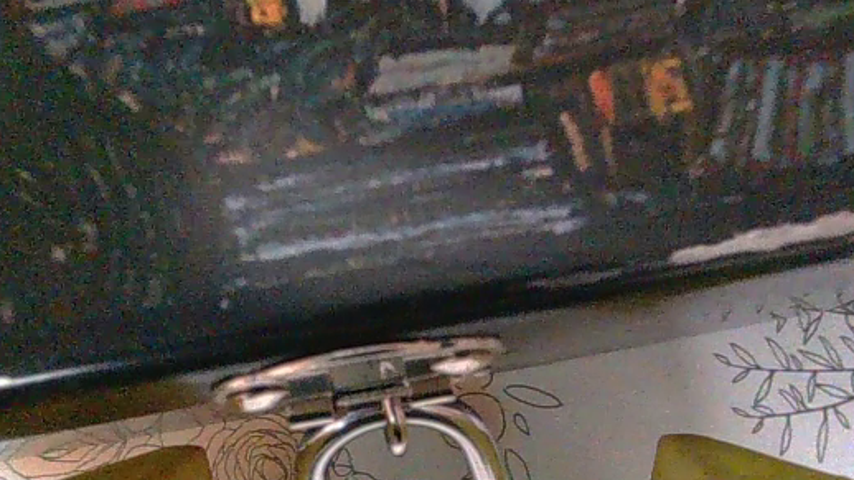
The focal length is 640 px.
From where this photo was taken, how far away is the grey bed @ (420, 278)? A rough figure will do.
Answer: This photo doesn't show any grey bed.
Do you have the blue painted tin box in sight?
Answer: yes
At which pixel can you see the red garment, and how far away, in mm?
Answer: I can't spot any red garment.
